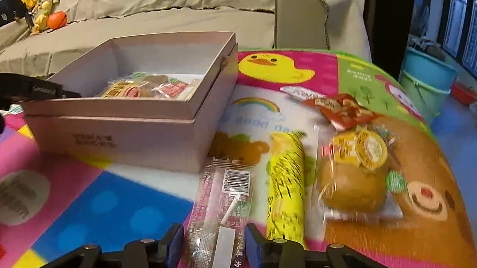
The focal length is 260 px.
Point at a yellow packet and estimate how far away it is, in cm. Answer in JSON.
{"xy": [287, 189], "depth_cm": 17.3}
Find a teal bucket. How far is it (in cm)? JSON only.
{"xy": [428, 99], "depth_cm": 94.2}
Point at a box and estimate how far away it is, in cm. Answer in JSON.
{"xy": [165, 134], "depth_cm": 19.0}
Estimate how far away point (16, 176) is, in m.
0.218
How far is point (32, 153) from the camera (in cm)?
24.6
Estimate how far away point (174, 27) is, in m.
0.913
